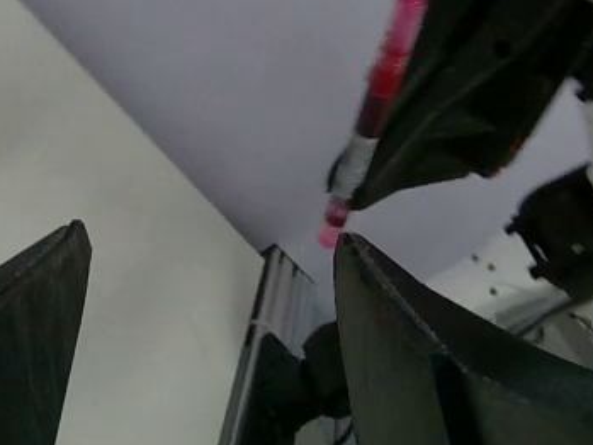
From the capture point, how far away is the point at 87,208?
702 mm

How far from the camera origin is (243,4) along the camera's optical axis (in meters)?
0.84

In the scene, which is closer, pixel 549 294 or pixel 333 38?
pixel 549 294

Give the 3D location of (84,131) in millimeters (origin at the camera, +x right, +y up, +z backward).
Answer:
(-255, 109, -773)

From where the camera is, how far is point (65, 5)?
0.85 m

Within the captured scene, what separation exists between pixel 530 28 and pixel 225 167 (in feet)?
2.38

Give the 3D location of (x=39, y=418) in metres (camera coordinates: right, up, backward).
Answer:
(-0.045, -0.034, -0.116)

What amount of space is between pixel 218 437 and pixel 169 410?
0.223ft

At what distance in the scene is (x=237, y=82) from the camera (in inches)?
35.01

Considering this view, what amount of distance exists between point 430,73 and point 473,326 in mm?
187

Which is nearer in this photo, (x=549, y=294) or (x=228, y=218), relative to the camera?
(x=549, y=294)

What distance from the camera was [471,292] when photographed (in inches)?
24.79

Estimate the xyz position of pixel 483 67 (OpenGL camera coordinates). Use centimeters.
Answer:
(7.2, 6.0, -25.9)

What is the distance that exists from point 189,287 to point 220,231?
146 mm

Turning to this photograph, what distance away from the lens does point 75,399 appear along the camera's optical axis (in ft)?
1.82

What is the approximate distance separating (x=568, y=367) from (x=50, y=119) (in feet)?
2.40

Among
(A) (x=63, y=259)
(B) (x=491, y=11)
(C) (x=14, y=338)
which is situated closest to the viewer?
(C) (x=14, y=338)

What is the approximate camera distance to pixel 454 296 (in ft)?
2.09

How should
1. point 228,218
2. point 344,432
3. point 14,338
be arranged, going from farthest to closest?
point 228,218, point 344,432, point 14,338

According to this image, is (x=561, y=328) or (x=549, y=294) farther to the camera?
(x=561, y=328)

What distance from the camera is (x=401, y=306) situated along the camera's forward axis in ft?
0.33

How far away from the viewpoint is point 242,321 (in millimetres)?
834

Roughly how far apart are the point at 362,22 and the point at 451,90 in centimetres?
61.3
